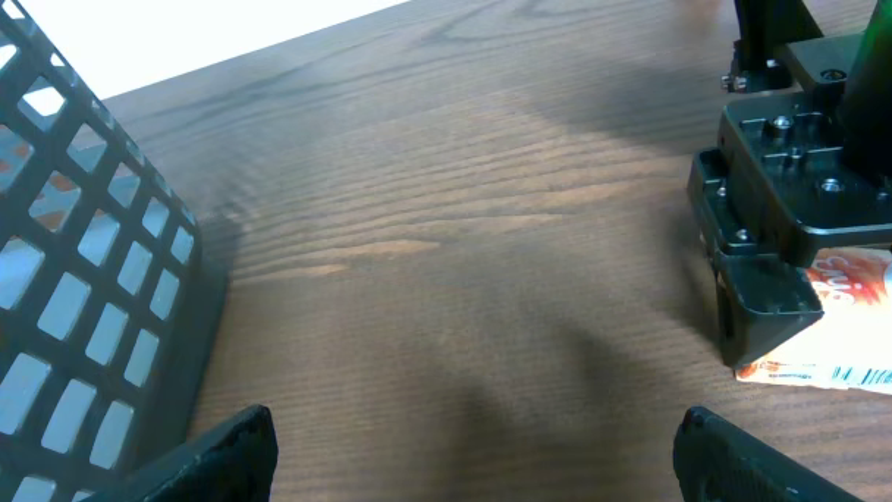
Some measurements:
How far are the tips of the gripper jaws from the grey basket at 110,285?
Approx. 19.4 centimeters
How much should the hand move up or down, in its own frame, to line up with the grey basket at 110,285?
Down 2.7 centimeters
